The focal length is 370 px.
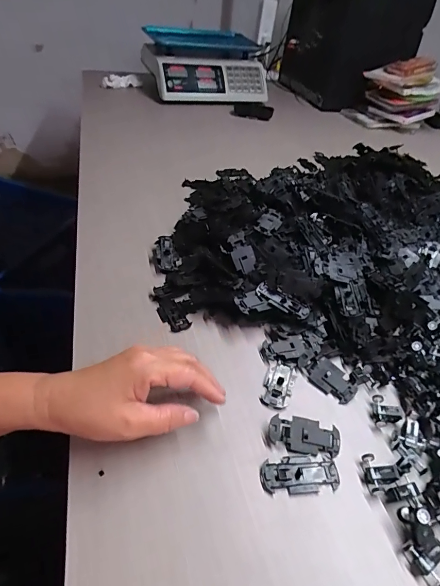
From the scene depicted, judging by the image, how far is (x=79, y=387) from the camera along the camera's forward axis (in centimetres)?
28.5

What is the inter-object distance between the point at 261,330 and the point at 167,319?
4.49 inches

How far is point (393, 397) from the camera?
38.8 cm

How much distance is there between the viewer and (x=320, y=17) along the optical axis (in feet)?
3.530

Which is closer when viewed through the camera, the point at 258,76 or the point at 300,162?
the point at 300,162

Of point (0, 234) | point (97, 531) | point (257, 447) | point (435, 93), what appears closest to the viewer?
point (97, 531)

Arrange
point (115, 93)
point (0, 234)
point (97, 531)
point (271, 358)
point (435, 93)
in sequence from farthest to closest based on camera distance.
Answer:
1. point (0, 234)
2. point (115, 93)
3. point (435, 93)
4. point (271, 358)
5. point (97, 531)

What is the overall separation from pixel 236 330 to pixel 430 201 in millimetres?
446

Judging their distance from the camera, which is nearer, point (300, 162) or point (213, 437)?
point (213, 437)

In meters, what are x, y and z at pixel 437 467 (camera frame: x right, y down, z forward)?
(0.195, 0.157, 0.330)

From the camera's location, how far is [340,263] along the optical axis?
47.9cm

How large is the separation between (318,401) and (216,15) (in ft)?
6.354

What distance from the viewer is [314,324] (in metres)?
0.442

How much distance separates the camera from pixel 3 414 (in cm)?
27.7

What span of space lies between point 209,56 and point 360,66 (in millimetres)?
451

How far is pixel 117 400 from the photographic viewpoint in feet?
0.929

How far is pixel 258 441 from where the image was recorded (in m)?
0.335

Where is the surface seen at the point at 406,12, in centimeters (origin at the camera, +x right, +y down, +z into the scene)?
(51.1, -76.9, 100.9)

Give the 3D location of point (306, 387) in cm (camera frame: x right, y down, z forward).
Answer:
(9.1, 9.9, 38.7)

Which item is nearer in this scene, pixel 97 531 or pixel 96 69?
pixel 97 531

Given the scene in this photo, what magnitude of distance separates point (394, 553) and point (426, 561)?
2.1cm

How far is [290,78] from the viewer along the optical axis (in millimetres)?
1254

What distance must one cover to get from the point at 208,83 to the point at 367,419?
102.8cm
